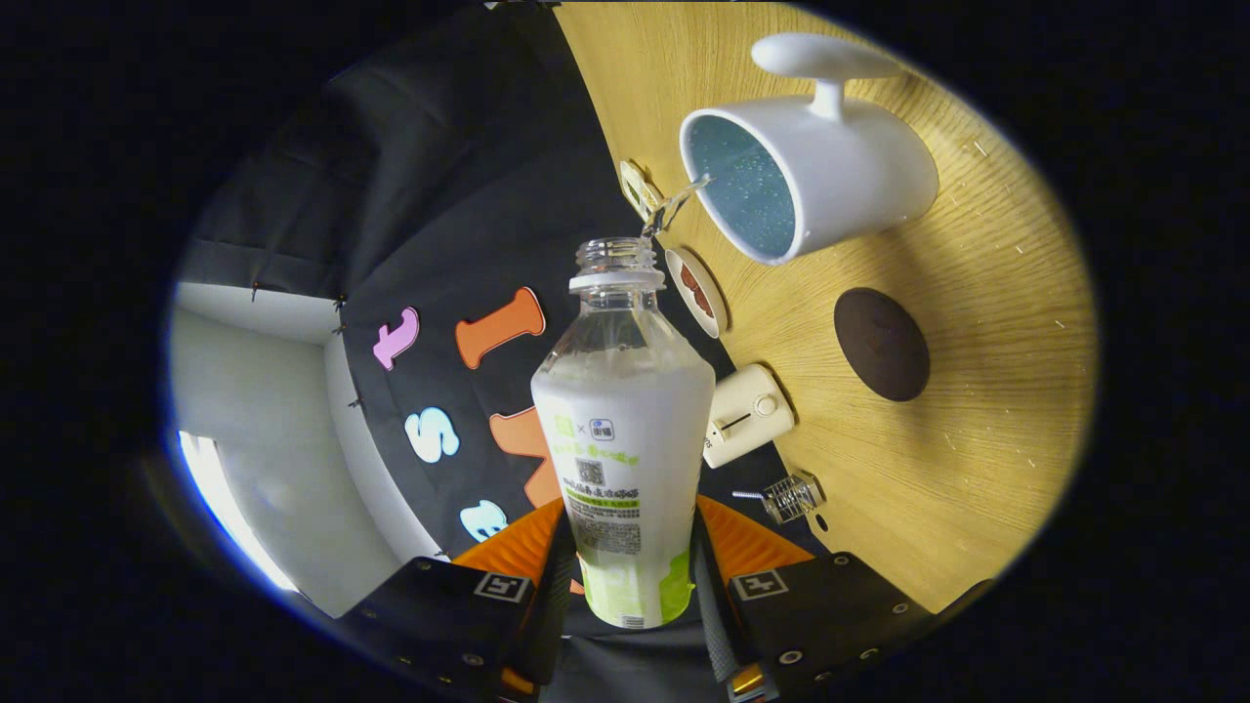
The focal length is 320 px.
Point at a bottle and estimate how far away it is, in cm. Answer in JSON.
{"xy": [622, 384], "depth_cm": 8.3}
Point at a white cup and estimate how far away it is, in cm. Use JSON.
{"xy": [822, 169], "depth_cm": 5.7}
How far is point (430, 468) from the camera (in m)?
0.88
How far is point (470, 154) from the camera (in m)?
0.87
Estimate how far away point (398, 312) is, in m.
0.93
